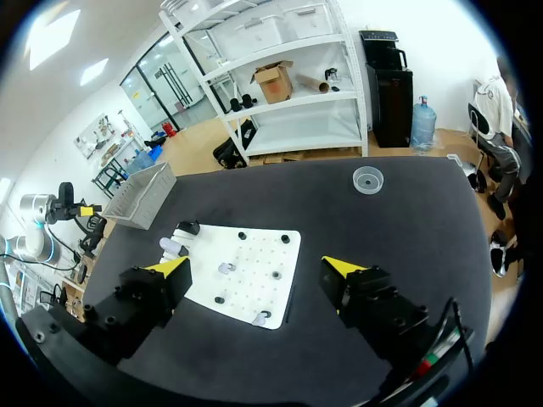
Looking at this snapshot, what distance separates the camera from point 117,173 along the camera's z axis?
2.562m

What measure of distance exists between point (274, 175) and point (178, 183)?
1.163ft

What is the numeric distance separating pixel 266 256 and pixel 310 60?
64.12 inches

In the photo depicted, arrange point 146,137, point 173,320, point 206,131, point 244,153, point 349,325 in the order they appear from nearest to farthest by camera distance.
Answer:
1. point 349,325
2. point 173,320
3. point 244,153
4. point 206,131
5. point 146,137

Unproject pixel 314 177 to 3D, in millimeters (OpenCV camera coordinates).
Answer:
(109, -41, 357)

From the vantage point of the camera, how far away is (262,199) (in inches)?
14.57

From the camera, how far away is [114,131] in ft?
9.664

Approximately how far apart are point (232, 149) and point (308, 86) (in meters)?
0.982

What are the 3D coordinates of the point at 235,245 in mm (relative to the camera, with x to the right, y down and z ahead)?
(-46, 85, 312)

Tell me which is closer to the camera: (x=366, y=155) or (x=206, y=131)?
(x=366, y=155)

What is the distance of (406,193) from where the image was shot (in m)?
0.246

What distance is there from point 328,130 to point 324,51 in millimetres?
747

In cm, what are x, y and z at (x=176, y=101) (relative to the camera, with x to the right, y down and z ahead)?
(-186.6, -212.0, 320.7)

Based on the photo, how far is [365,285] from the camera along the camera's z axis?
0.064m

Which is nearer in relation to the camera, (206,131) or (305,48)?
(305,48)

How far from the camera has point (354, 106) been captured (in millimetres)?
1436

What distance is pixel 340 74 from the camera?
3.927 ft

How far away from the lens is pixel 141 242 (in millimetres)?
438

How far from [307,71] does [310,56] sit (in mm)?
159

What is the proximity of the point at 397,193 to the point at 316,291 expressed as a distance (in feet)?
0.724

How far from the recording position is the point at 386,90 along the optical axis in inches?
34.76

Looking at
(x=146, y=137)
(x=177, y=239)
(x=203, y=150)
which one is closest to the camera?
(x=177, y=239)

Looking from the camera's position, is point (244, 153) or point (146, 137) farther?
point (146, 137)
